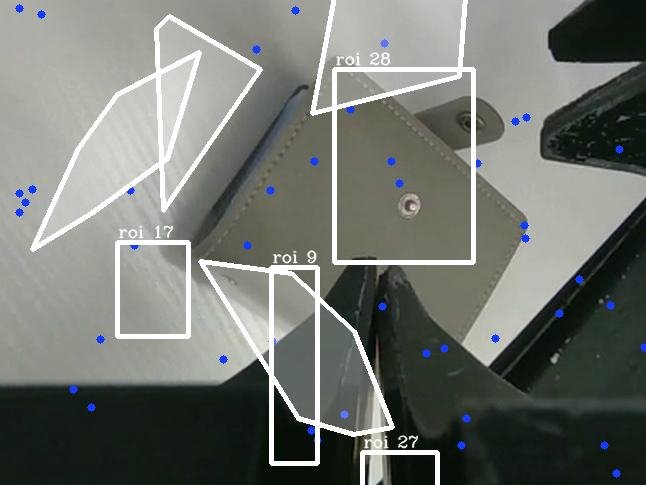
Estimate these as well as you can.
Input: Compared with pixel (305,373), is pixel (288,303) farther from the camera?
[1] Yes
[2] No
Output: [1]
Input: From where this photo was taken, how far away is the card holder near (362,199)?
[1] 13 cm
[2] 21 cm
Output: [2]
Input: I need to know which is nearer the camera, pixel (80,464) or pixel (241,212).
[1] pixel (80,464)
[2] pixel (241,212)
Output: [1]
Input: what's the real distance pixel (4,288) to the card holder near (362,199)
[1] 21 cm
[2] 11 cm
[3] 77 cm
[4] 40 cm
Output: [2]
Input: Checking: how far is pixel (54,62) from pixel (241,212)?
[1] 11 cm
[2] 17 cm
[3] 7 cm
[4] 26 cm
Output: [3]
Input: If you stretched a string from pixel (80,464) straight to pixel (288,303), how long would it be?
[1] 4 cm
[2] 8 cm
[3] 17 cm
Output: [3]
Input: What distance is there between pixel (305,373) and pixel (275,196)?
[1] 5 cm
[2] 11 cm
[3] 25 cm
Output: [2]
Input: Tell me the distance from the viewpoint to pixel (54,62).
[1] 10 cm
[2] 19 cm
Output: [2]
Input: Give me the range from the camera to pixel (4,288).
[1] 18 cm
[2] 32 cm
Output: [1]
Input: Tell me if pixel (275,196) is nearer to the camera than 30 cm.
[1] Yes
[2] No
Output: [1]
